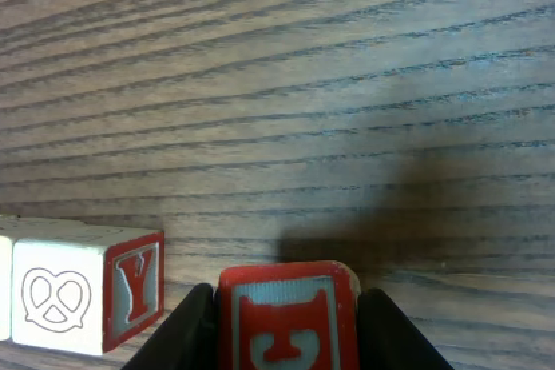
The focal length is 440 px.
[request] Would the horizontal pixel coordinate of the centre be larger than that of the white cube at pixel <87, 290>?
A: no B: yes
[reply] B
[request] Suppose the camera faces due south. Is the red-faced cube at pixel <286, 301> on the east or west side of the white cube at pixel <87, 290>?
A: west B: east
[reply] A
